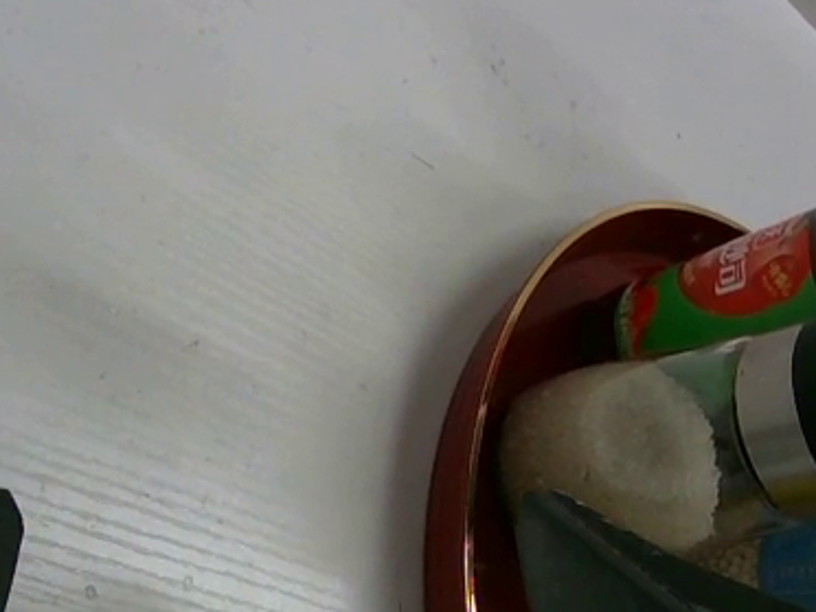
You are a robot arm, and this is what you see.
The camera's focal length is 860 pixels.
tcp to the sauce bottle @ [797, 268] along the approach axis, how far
10.1 centimeters
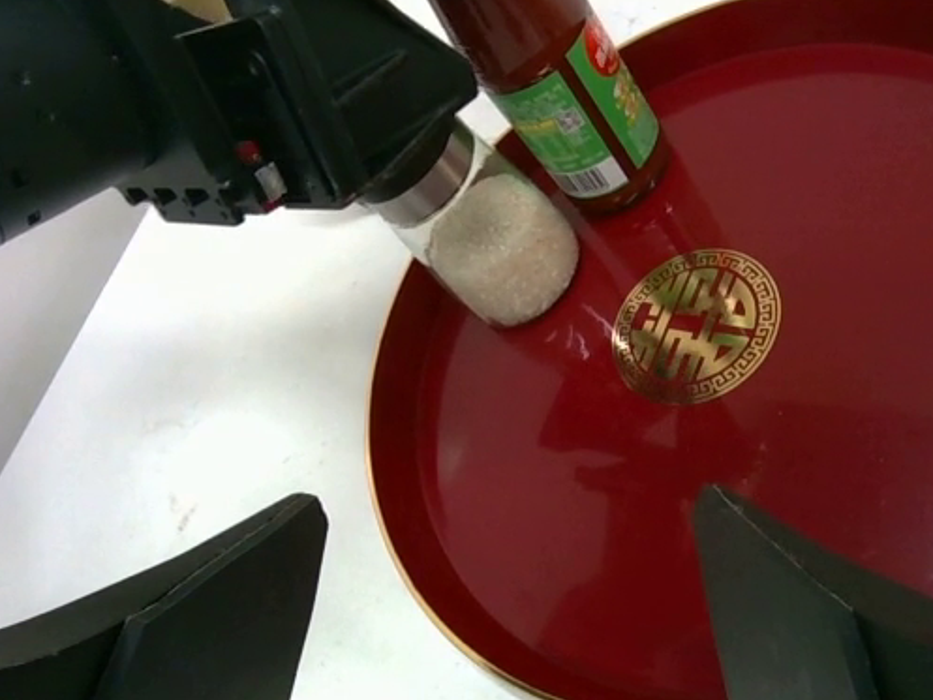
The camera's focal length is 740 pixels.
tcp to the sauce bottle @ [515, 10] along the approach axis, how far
18.9 centimeters
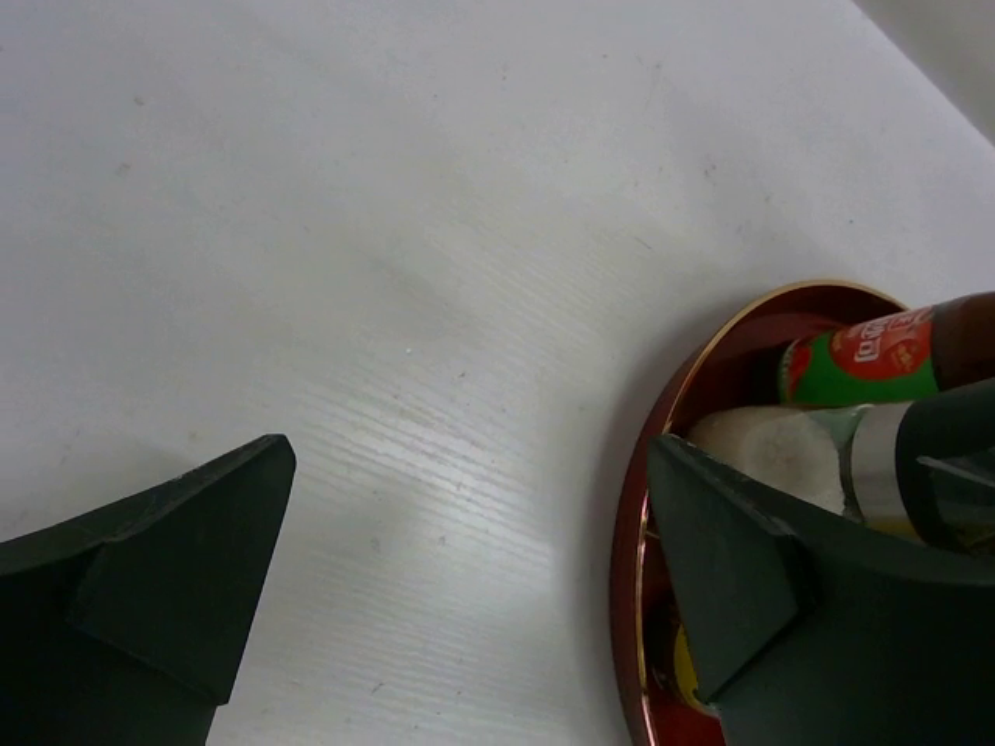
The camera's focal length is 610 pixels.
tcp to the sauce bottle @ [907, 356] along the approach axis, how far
6.9 centimeters
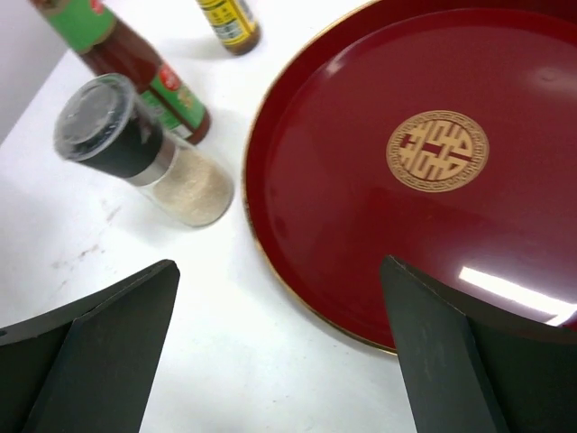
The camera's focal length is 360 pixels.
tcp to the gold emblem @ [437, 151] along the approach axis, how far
12.8 centimeters
